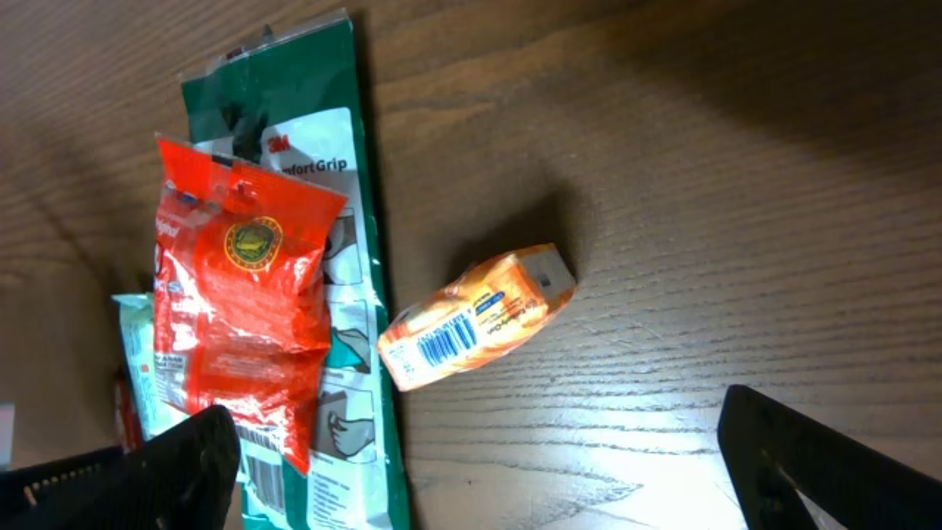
If every pixel's x is replaced by image width minus x, does the long dark green pouch then sit to the right or left of the packet at (457, 331)? Right
After a horizontal flip of the picture, would the long dark green pouch sit further to the left or right than the packet at (457, 331)? Right
